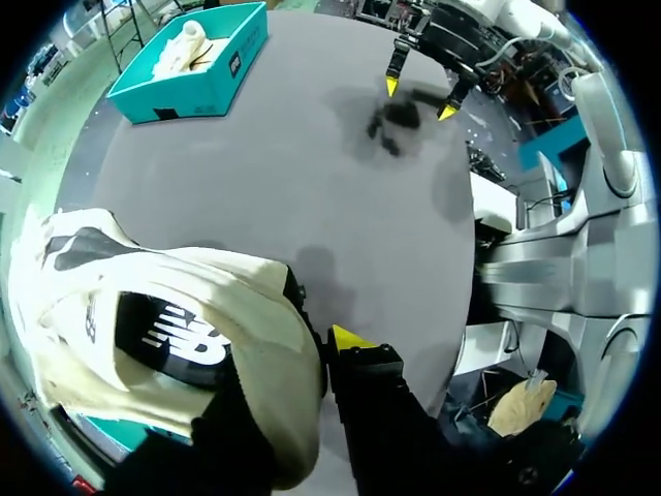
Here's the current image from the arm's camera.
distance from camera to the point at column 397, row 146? 43.0 cm
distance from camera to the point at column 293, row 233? 38.1 cm
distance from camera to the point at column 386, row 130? 43.0 cm
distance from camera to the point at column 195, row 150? 36.5 cm
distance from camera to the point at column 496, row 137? 148.1 cm
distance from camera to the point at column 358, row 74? 43.9 cm
